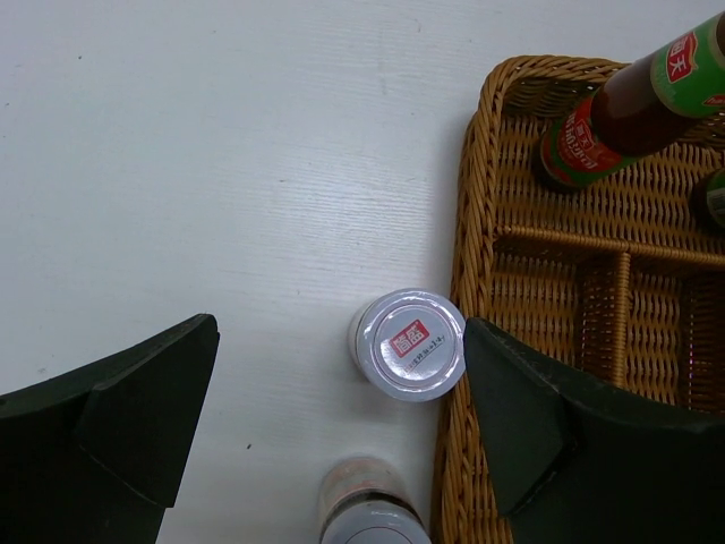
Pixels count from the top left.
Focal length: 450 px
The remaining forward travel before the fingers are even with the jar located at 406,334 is 45 mm.
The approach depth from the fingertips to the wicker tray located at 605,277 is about 113 mm.
